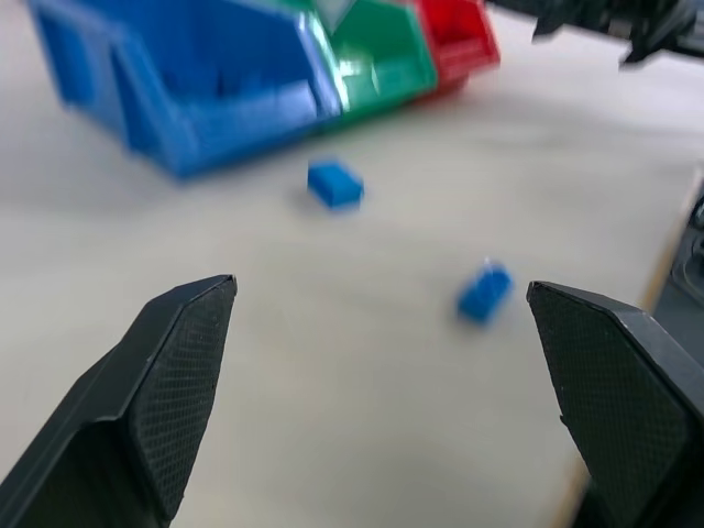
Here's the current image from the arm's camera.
From where the camera is, is the point at (204, 156) the more distant one compared to the point at (293, 109)? (yes/no)
Answer:
No
Can you estimate how far the point at (293, 109) is from the point at (219, 354)? Report lengths in centimeters. Leave out the unit.
Answer:
21.2
Which object has the greater depth, the point at (441, 322) or the point at (152, 384)?
Answer:
point at (441, 322)
Please tell me the depth of the point at (635, 282) as seen from the camera. Report lengths in centimeters. Leave out the unit.
Answer:
22.5
Report the depth value at the point at (576, 300). Report lengths in centimeters. Leave out the unit.
Answer:
8.2
How long would a straight line from the point at (635, 282) to the point at (204, 156) be? Report lengths in centimeters. Leave out the unit.
Answer:
23.9
What's the camera depth reading for the point at (219, 354)? Report lengths in centimeters. Leave out the unit.
Answer:
9.0
